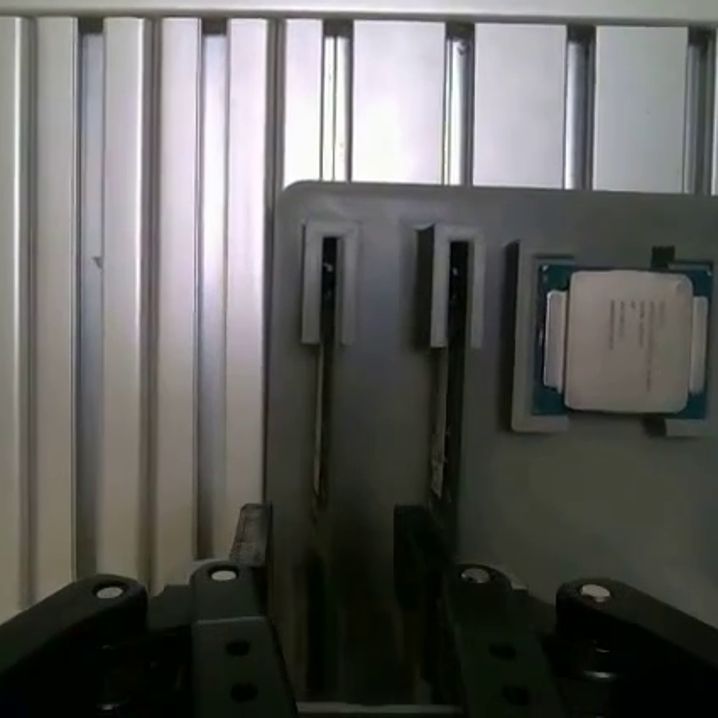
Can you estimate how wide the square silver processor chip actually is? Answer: about 3.8 cm
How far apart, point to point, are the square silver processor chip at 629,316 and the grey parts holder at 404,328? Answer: about 6.6 cm
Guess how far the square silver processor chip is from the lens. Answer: about 19.5 cm
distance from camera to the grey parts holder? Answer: about 20.9 cm
